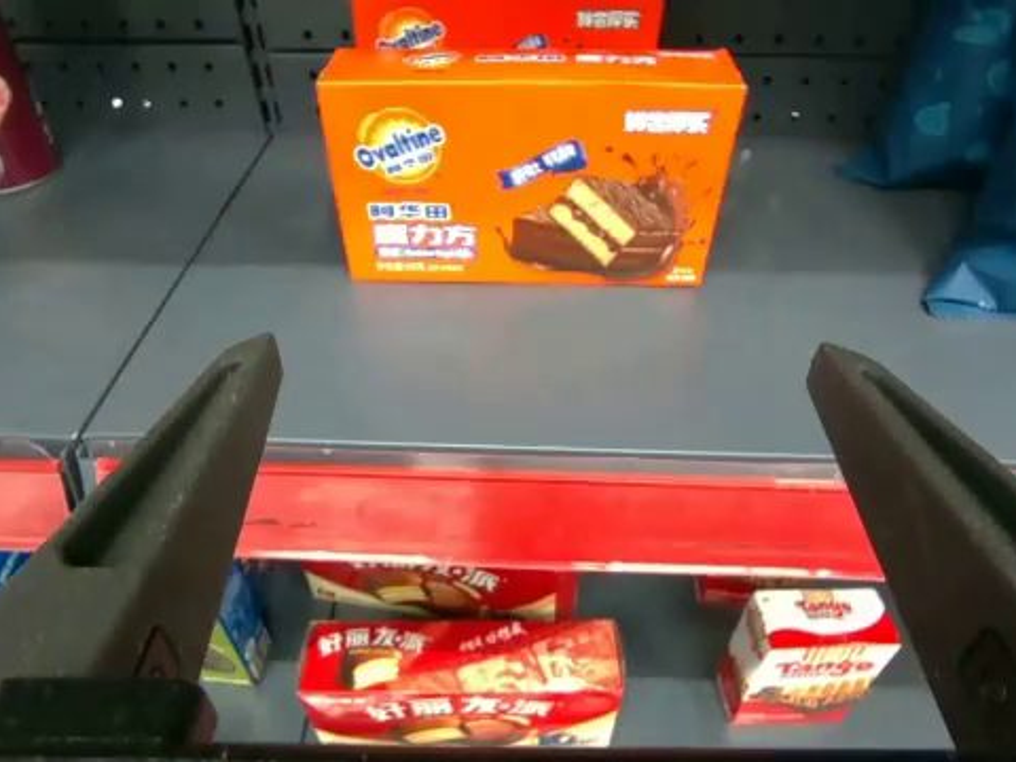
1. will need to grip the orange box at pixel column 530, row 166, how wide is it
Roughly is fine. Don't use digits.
eleven centimetres
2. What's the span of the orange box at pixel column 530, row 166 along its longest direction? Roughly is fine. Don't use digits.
eighteen centimetres
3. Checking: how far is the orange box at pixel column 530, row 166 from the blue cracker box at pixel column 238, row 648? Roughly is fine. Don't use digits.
forty-seven centimetres
